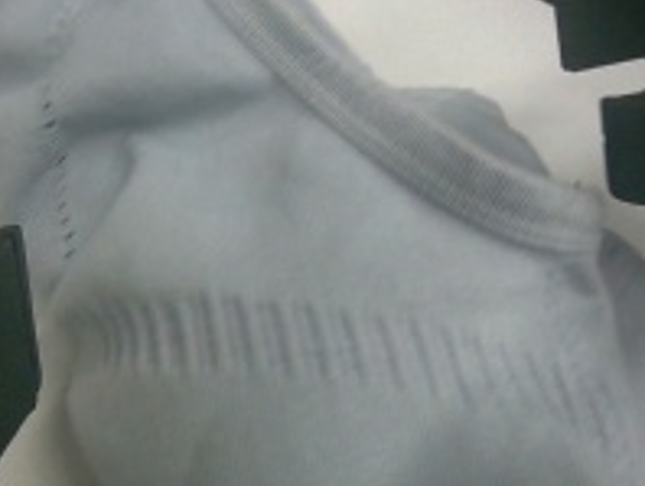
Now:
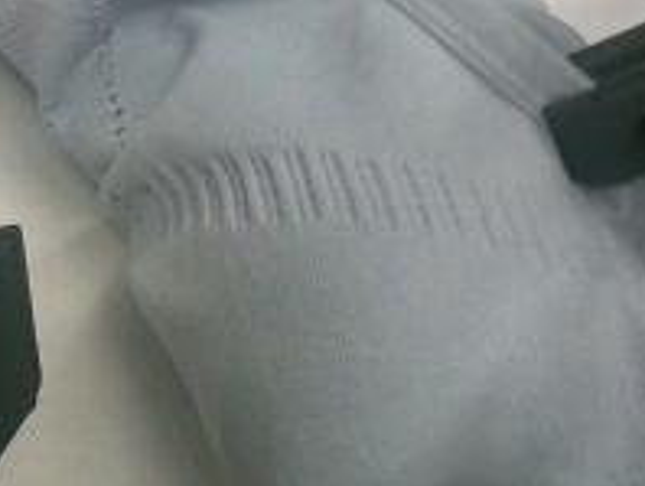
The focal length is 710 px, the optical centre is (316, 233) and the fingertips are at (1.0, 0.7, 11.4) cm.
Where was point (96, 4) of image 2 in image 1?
[45, 134]
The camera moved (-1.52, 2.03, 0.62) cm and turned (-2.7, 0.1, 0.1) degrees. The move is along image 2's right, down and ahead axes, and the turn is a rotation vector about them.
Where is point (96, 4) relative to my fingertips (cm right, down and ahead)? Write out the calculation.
In image 1: (45, 134)
Lens distortion: small
Corrected for the turn = (45, 134) rotated by (2.7, -0.1, -0.1) degrees = (41, 100)
Disparity in y = 100 − 4 = 96 px
Pixels from centre = 100 − 233 = -133 px
Depth = (focal length × move down − pixels from centre × move ahead) / disparity = (710 × 2.03 − (-133) × 0.62) / 96 = (1441.3 − (-82.46)) / 96 = 1523.76 / 96 = 15.9 cm
Right of the camera = (x − centre x) × depth / focal length = (96 − 316) × 15.9 / 710 = -4.9 cm
Down from the camera = (y − centre y) × depth / focal length = (4 − 233) × 15.9 / 710 = -5.1 cm
Offset = (right, down, depth) − fingertips = (-4.9, -5.1, 15.9) − (1.0, 0.7, 11.4) = (-5.9, -5.8, 4.5) cm
Between the fingers? no
